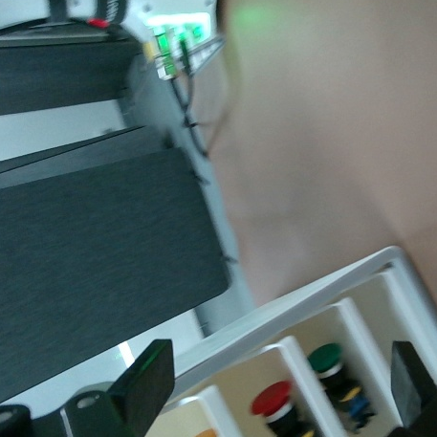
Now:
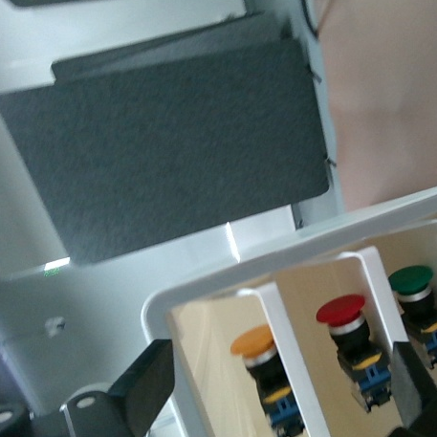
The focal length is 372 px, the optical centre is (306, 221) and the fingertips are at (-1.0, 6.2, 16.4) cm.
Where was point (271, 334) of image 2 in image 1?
[215, 435]
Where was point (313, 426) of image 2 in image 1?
out of view
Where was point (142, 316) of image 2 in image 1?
out of view
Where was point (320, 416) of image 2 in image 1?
out of view
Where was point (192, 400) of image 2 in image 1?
out of view
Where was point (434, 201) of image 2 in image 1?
[329, 289]
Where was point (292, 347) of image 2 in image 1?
out of view
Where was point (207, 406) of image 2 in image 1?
out of view
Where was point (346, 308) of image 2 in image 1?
[276, 395]
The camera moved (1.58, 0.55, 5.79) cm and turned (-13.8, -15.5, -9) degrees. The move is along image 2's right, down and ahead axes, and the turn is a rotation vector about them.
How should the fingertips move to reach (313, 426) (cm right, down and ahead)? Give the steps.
Match in image 1: out of view, so can't triangulate
Depth ≈ 21.8 cm
Right of the camera = (x − centre x) × depth ÷ focal length = (313 − 306) × 21.8 ÷ 372 = 0.4 cm
Down from the camera = (y − centre y) × depth ÷ focal length = (426 − 221) × 21.8 ÷ 372 = 12.0 cm
From the fingertips = (right, down, depth) − fingertips = (0.4, 12.0, 21.8) − (-1.0, 6.2, 16.4) = (1.4, 5.8, 5.4) cm
Is that point where the fingertips would close? no
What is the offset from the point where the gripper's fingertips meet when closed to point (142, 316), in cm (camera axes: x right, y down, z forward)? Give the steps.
Match in image 1: out of view, so can't triangulate
Depth ≈ 20.4 cm
Right of the camera = (x − centre x) × depth ÷ focal length = (142 − 306) × 20.4 ÷ 372 = -9.0 cm
Down from the camera = (y − centre y) × depth ÷ focal length = (316 − 221) × 20.4 ÷ 372 = 5.2 cm
From the fingertips = (right, down, depth) − fingertips = (-9.0, 5.2, 20.4) − (-1.0, 6.2, 16.4) = (-8.0, -1.0, 4.0) cm
Is that point where the fingertips would close? no
